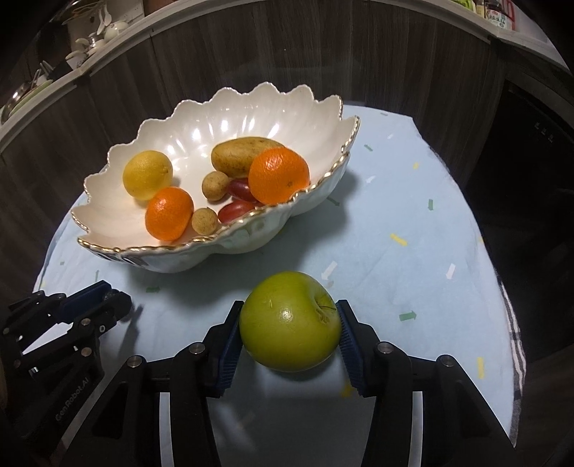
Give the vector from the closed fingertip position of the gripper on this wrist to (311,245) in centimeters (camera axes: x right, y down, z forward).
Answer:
(1.5, -3.9, 3.6)

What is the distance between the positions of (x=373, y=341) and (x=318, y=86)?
60.3cm

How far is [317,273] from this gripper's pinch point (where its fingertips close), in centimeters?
3.4

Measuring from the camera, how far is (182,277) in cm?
15.9

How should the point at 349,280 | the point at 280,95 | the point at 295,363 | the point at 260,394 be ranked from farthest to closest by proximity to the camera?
the point at 280,95 > the point at 349,280 > the point at 260,394 > the point at 295,363

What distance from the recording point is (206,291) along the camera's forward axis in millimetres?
151

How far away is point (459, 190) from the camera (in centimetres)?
17.6

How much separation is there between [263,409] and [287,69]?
64.2cm

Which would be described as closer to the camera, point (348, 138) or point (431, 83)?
point (348, 138)

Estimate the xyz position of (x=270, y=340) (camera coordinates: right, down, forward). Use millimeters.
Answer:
(-8, 37, 83)

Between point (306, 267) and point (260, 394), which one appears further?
point (306, 267)

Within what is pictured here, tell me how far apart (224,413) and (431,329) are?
0.140m

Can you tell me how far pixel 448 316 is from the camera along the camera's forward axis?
11.8 cm

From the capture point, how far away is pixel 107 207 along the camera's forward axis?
17.0 centimetres

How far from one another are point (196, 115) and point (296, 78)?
356 mm

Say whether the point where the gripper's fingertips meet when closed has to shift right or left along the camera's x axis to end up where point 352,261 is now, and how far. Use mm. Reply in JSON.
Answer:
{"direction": "right", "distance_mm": 43}

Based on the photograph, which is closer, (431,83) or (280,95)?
(280,95)

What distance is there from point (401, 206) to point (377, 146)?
10.9 centimetres

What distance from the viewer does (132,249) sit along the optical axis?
0.284ft

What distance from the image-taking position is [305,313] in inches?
3.35

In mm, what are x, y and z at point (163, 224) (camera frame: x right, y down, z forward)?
(-95, -17, 147)

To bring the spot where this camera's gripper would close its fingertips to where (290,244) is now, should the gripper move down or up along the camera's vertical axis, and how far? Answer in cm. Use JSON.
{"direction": "up", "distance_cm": 3.9}

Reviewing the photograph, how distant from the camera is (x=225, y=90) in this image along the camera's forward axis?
0.819 feet

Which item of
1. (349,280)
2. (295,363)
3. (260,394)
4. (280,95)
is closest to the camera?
(295,363)

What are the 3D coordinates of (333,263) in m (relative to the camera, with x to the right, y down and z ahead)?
(0.031, 0.011, 0.154)

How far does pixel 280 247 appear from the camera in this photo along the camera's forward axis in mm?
167

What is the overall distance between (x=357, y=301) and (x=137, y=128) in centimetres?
88.7
